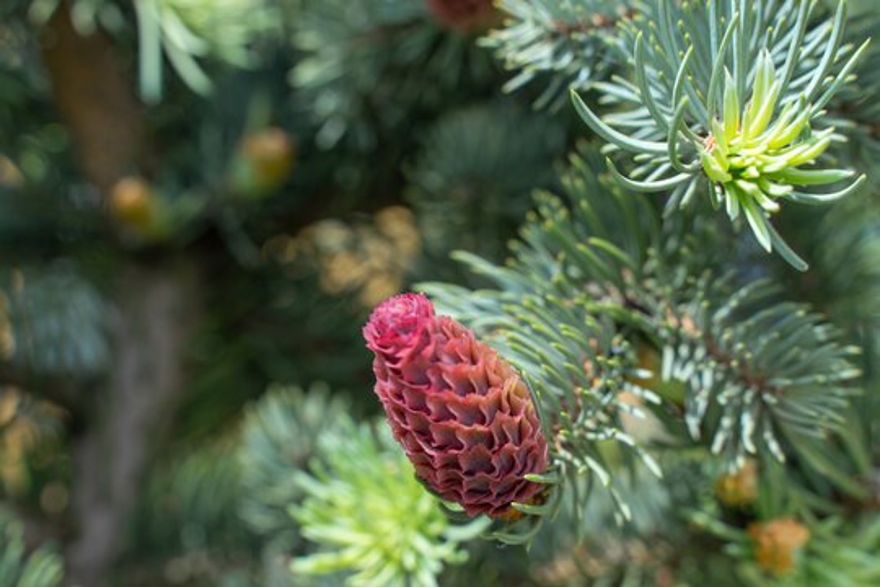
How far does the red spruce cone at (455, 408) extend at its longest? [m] Roughly 0.042 meters.
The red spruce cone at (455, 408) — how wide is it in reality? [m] Roughly 0.022 meters.
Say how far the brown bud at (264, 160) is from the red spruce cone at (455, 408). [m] Roughly 0.160 meters.
